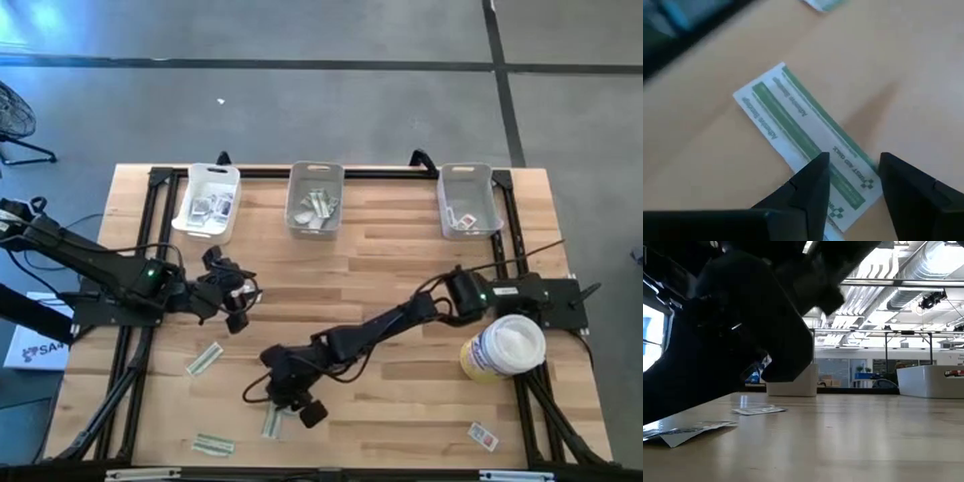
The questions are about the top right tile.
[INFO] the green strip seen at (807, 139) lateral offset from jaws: left: 24 millimeters
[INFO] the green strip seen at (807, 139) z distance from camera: 101 millimeters
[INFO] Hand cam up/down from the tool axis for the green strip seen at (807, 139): up
